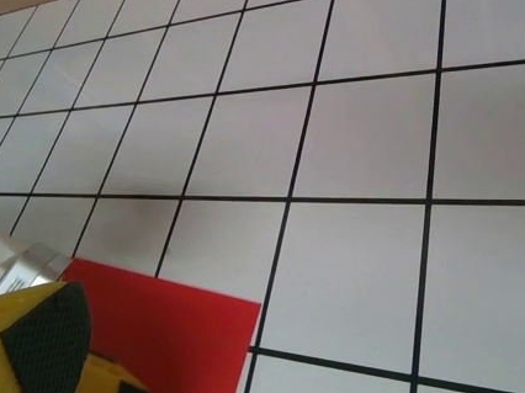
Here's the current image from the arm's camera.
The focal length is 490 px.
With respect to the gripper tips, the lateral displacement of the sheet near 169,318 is 10 centimeters left.
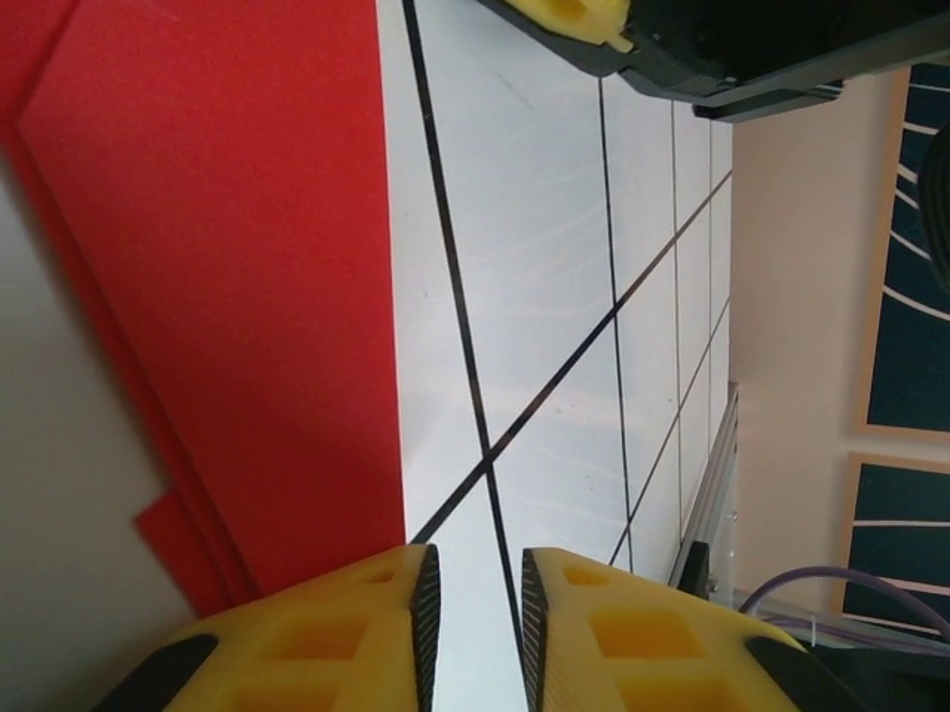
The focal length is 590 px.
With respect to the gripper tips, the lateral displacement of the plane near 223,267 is 3 centimeters left.
